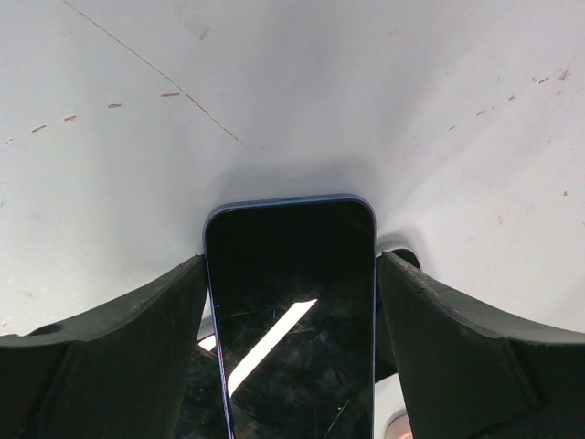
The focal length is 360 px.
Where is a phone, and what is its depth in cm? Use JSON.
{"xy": [291, 262], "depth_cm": 14.9}
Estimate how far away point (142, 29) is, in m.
0.117
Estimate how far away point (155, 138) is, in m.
0.130
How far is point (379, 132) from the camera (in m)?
0.148
